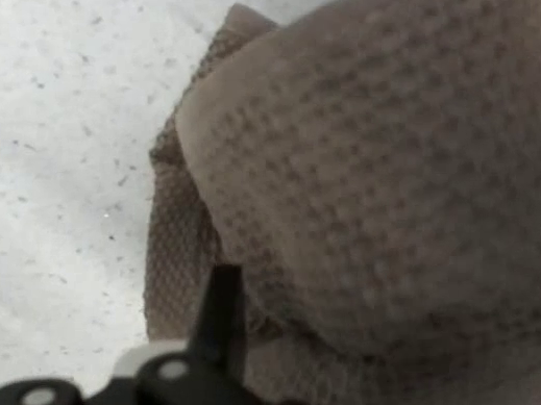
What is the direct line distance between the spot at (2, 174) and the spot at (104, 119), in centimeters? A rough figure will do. 4 cm
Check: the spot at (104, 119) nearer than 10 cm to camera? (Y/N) N
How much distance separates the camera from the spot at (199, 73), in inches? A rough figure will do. 8 in
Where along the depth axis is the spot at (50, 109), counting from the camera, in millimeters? 222 mm
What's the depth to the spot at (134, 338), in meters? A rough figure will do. 0.28 m
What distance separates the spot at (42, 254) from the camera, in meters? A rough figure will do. 0.26 m
